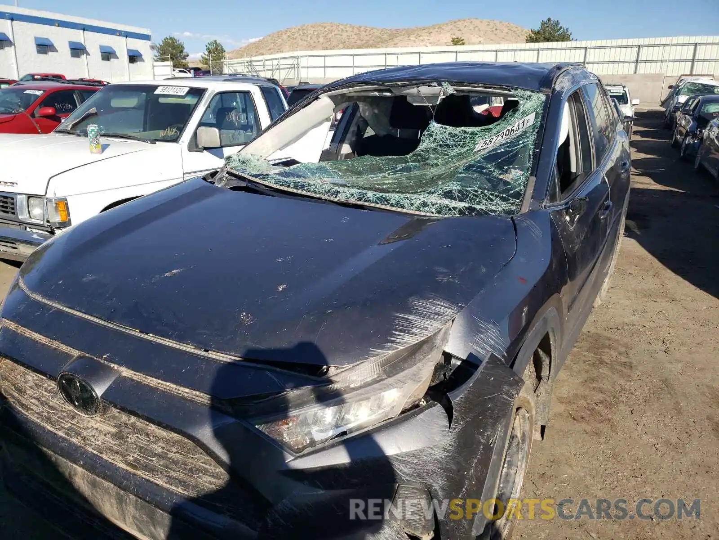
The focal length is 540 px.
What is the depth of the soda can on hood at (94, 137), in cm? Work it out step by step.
Edge pixels: (92, 124), (96, 153)
Actual size ≈ 26.9 cm
Size in the image = sqrt((96 - 92)^2 + (153 - 124)^2) = 29 px
Depth = focal length * actual size / size in the image = 540 * 26.9 / 29 = 500.9 cm
